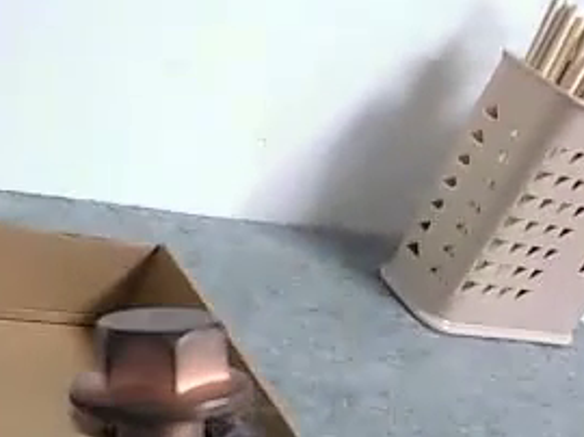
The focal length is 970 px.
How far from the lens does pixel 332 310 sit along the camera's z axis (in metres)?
0.579

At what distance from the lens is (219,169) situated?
60.0cm

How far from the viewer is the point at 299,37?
0.576 metres

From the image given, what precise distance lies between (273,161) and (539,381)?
0.216 metres

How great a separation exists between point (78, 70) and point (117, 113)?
0.037 meters

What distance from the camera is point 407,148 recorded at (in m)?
0.678

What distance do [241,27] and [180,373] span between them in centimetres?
46.2

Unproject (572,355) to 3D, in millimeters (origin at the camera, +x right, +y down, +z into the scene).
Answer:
(190, 94, 681)

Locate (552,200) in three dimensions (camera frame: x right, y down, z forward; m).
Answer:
(0.151, -0.009, 0.592)

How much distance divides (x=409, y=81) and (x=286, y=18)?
4.46 inches

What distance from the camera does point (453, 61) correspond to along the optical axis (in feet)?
2.141

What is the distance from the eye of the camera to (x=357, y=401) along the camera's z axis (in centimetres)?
50.2

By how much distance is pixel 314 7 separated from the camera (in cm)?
57.0

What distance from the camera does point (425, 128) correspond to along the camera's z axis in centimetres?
67.6

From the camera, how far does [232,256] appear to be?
58.3 cm

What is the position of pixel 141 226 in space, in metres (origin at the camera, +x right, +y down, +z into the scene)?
(-0.087, 0.004, 0.566)
